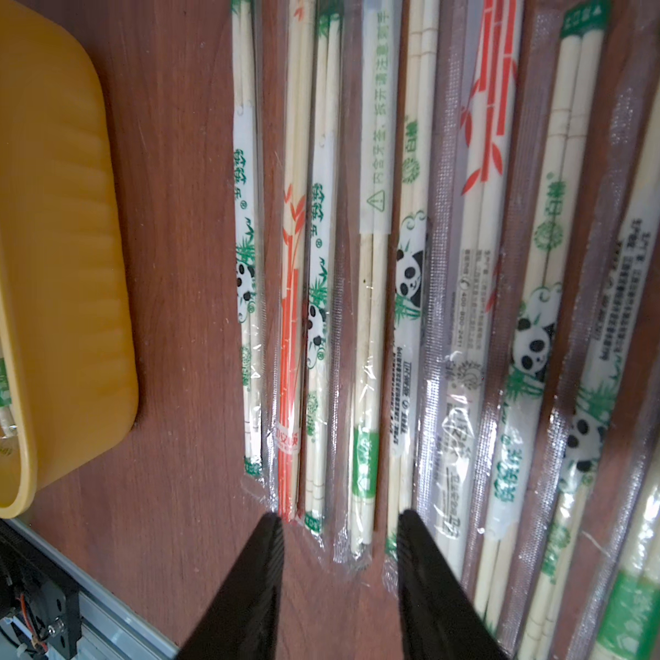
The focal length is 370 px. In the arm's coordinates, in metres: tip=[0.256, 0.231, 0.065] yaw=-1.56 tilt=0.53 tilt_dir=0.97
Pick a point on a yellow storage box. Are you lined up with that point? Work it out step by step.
Yellow storage box: at (60, 241)
Spot straight below the gripper: (409, 450)
Gap right in the image ≈ -0.154 m
Gap up in the image ≈ 0.073 m
Image right, in the arm's axes = (cos(yaw), sin(yaw)) = (cos(-1.56), sin(-1.56)) = (0.011, -1.000)
Image up, in the arm's axes = (-sin(yaw), cos(yaw)) = (1.000, 0.011)
Move = gap right × image right + gap up × image up = -0.154 × (0.011, -1.000) + 0.073 × (1.000, 0.011) = (0.071, 0.155) m
Target = tip + move = (0.256, 0.231) + (0.071, 0.155) = (0.327, 0.386) m
Distance to move = √(0.071² + 0.155²) = 0.170 m
Lined up (within 0.02 m)? 0.170 ≥ 0.02, so no
